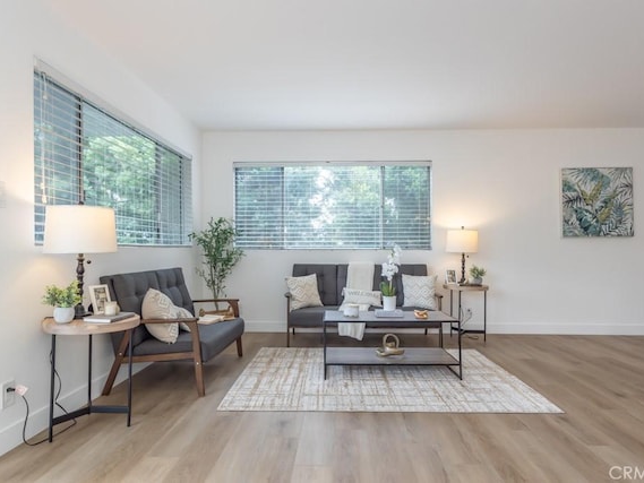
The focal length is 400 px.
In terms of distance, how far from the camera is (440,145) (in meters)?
5.18

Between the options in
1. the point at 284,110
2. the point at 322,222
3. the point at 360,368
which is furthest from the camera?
the point at 322,222

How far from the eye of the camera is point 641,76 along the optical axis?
351 centimetres

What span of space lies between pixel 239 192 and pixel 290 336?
79.5 inches

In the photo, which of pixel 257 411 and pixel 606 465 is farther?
pixel 257 411

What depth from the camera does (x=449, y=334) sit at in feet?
16.3

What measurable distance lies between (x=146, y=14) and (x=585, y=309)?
5658 millimetres

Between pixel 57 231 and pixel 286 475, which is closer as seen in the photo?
pixel 286 475

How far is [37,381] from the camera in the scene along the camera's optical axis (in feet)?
7.77

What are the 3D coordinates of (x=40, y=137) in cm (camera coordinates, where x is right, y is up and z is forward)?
(-176, 65, 247)

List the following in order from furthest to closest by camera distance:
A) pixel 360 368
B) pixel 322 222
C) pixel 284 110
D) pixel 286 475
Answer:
pixel 322 222 > pixel 284 110 > pixel 360 368 > pixel 286 475

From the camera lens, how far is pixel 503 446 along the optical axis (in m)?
2.18

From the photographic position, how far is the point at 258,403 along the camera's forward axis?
2793 mm

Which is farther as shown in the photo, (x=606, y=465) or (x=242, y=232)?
(x=242, y=232)

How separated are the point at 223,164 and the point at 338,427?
387cm

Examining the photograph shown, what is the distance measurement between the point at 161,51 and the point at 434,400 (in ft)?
11.0

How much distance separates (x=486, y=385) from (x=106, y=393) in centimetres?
293

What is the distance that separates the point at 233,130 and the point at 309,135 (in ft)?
3.29

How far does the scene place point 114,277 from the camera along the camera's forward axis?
2976 mm

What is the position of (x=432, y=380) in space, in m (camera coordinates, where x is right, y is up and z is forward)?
(0.91, -1.14, 3.24)

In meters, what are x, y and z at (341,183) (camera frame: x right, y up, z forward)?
(0.26, 0.77, 5.25)

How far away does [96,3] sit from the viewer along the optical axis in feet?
8.13

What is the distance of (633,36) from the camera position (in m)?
2.84
